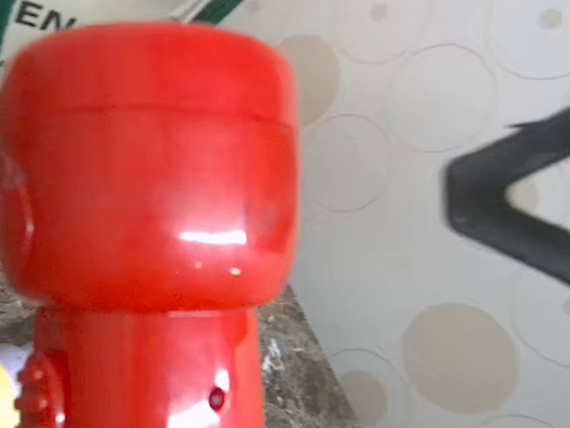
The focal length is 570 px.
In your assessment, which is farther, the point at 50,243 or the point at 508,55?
the point at 508,55

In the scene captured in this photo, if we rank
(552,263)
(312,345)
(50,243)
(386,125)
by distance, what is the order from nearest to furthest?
(50,243), (552,263), (312,345), (386,125)

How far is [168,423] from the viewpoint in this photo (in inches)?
2.61

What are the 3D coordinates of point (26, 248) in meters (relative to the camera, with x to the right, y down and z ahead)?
(-0.031, 0.004, 0.063)

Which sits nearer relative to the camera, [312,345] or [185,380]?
[185,380]

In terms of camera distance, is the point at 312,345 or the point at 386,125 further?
the point at 386,125

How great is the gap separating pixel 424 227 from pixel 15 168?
24.24 inches

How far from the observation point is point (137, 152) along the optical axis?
6.3cm

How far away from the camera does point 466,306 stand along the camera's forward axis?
63.9 cm

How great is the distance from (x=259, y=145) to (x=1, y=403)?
8.29 inches

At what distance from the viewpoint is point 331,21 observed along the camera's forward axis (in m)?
0.695

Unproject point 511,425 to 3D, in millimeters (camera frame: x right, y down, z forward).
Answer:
(206, 192, 624)

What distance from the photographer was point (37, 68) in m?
0.064

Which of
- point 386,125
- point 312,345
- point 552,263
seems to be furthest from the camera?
point 386,125

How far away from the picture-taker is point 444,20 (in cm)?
64.7

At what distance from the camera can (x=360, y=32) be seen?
68.2 centimetres

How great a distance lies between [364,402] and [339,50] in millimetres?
375

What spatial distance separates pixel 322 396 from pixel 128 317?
522 mm

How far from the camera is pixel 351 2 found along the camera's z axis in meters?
0.687

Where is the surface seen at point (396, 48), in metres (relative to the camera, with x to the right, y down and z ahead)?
(0.109, -0.167, 0.666)

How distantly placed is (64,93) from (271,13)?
2.295 ft

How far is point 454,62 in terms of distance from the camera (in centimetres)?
64.4
